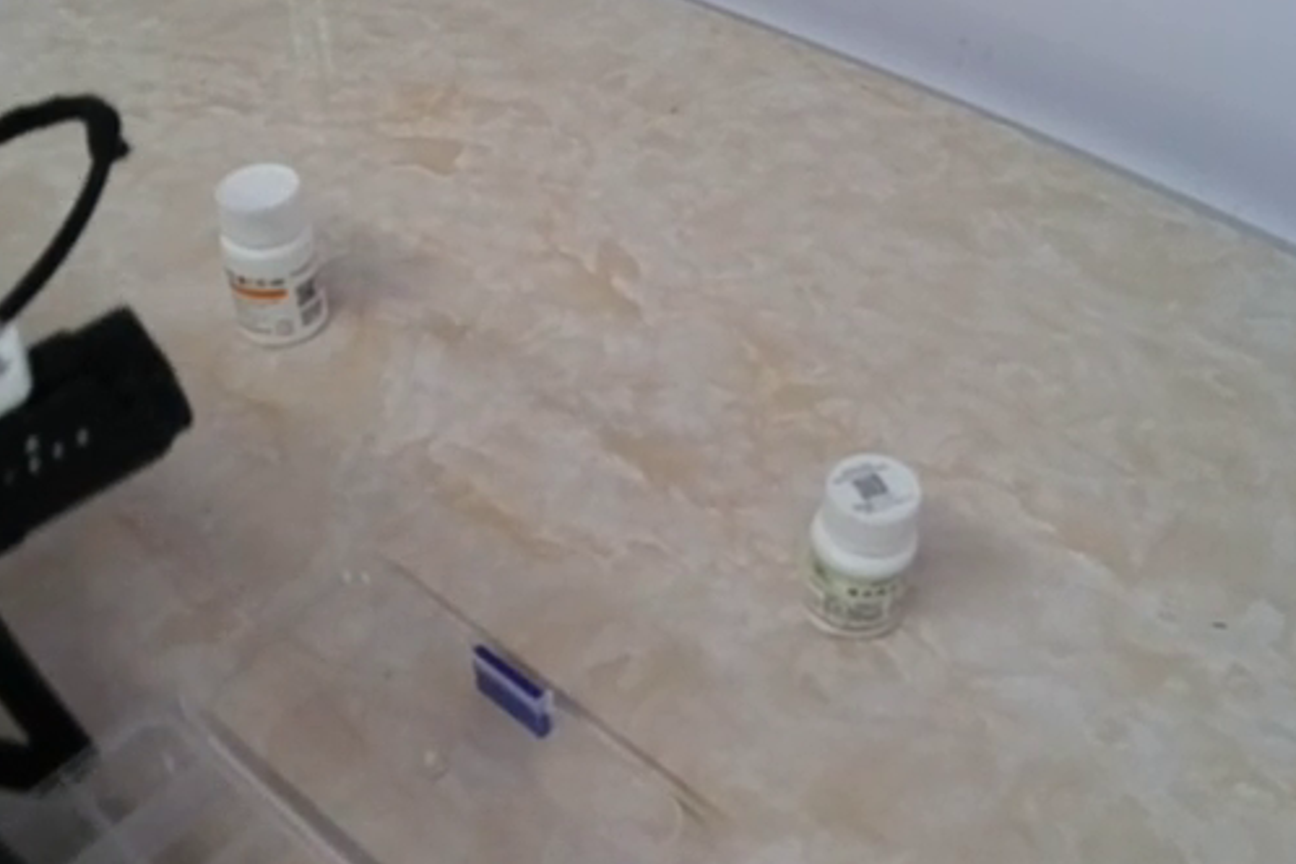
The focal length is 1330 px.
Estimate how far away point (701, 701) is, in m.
0.361
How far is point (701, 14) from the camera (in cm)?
64.5
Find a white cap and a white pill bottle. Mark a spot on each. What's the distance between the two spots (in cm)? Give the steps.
White cap: pixel (258, 196), depth ≈ 43.1 cm
White pill bottle: pixel (271, 258), depth ≈ 44.0 cm
Gap in the image plane ≈ 2.0 cm
Depth gap = 44.0 − 43.1 = 0.9 cm
Distance = √(gap in the image plane² + depth gap²) = √(2.0² + 0.9²) = 2.2 cm
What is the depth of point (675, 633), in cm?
37.8
